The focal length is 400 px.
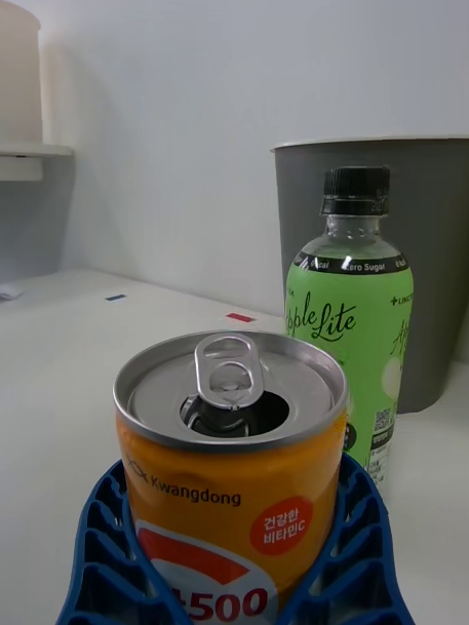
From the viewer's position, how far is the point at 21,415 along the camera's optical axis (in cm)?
36.2

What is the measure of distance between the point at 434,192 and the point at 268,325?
13.18 inches

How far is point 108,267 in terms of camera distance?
2.935ft

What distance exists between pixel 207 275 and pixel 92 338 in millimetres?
241

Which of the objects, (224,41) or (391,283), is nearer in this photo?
(391,283)

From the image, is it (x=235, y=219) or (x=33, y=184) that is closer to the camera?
(x=235, y=219)

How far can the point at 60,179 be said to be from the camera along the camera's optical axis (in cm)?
92.6

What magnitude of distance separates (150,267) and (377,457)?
66.3cm

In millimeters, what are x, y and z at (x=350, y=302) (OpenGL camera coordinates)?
(52, 5, -180)

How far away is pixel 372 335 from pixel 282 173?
0.686 ft

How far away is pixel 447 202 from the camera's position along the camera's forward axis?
28.9 cm

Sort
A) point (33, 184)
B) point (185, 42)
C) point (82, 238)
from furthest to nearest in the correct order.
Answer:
point (33, 184), point (82, 238), point (185, 42)

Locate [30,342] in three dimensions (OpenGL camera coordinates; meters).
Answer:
(-0.268, -0.039, -0.525)

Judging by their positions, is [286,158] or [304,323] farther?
[286,158]

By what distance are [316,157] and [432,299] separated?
0.145 meters

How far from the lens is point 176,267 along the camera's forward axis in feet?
2.475

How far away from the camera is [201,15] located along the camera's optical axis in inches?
23.03

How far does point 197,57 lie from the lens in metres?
0.607

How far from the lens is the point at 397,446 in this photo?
1.039ft

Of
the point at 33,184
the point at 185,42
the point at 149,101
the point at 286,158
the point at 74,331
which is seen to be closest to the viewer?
the point at 286,158

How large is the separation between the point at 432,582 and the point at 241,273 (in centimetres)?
50.1

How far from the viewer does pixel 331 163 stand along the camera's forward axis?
29.5 centimetres

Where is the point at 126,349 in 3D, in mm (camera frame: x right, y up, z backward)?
(-134, -46, -501)
